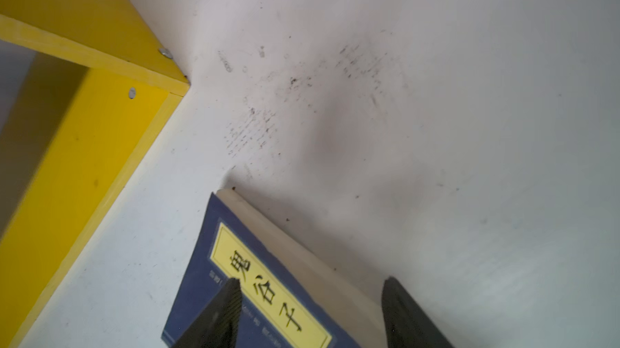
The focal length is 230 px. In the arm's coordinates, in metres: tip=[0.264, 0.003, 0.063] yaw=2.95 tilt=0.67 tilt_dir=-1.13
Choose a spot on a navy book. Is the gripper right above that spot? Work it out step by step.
Navy book: at (289, 334)
Going straight down, the gripper lands at: (346, 250)
Gap right in the picture ≈ -0.029 m
Gap up in the picture ≈ -0.043 m
Picture right, in the arm's axes = (cos(yaw), sin(yaw)) = (cos(2.95), sin(2.95)) = (-0.982, 0.190)
Picture up, in the arm's axes = (-sin(yaw), cos(yaw)) = (-0.190, -0.982)
Move = gap right × picture right + gap up × picture up = -0.029 × (-0.982, 0.190) + (-0.043) × (-0.190, -0.982) = (0.037, 0.037) m
Target = tip + move = (0.264, 0.003) + (0.037, 0.037) = (0.301, 0.040) m
Length of the move = √(0.037² + 0.037²) = 0.052 m
Lined up (within 0.02 m)? 0.052 ≥ 0.02, so no
